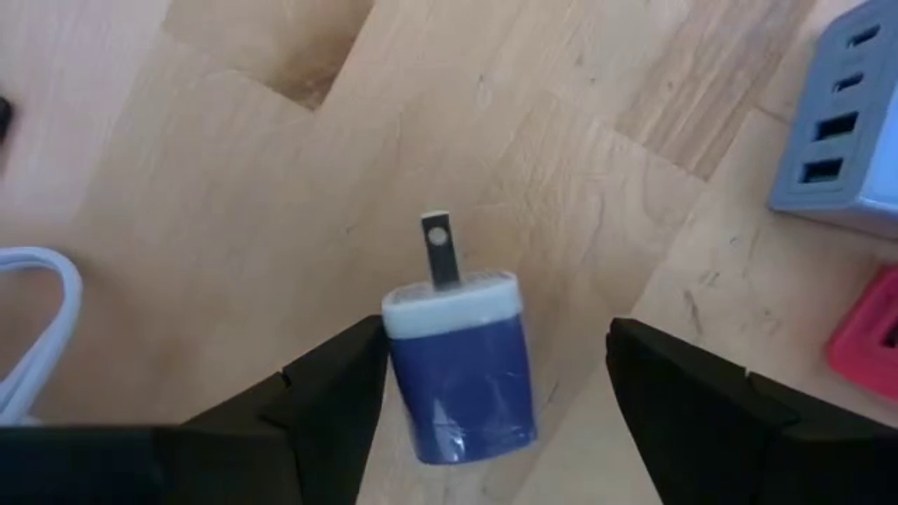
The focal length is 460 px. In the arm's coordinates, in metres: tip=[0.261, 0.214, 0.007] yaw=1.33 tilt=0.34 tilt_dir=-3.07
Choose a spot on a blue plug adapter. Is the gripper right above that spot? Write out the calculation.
Blue plug adapter: at (462, 368)
Where the gripper would land: (495, 333)
Gap right in the image ~ -0.005 m
Gap up in the image ~ -0.003 m
Image right, in the arm's axes = (cos(yaw), sin(yaw)) = (cos(1.33), sin(1.33)) = (0.238, 0.971)
Image up, in the arm's axes = (-sin(yaw), cos(yaw)) = (-0.971, 0.238)
Move = gap right * image right + gap up * image up = -0.005 * (0.238, 0.971) + (-0.003) * (-0.971, 0.238) = (0.002, -0.006) m
Target = tip + move = (0.261, 0.214) + (0.002, -0.006) = (0.263, 0.208) m
Length of the move = sqrt(0.002**2 + (-0.006)**2) = 0.006 m
Lined up (within 0.02 m)? 0.006 < 0.02, so yes
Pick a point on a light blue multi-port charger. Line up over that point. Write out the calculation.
Light blue multi-port charger: at (845, 156)
Where the gripper would land: (495, 333)
Gap right in the image ~ 0.072 m
Gap up in the image ~ 0.039 m
Image right, in the arm's axes = (cos(yaw), sin(yaw)) = (cos(1.33), sin(1.33)) = (0.238, 0.971)
Image up, in the arm's axes = (-sin(yaw), cos(yaw)) = (-0.971, 0.238)
Move = gap right * image right + gap up * image up = 0.072 * (0.238, 0.971) + 0.039 * (-0.971, 0.238) = (-0.021, 0.079) m
Target = tip + move = (0.261, 0.214) + (-0.021, 0.079) = (0.240, 0.293) m
Length of the move = sqrt((-0.021)**2 + 0.079**2) = 0.082 m
Lined up before moving (within 0.02 m)? 0.082 >= 0.02, so no
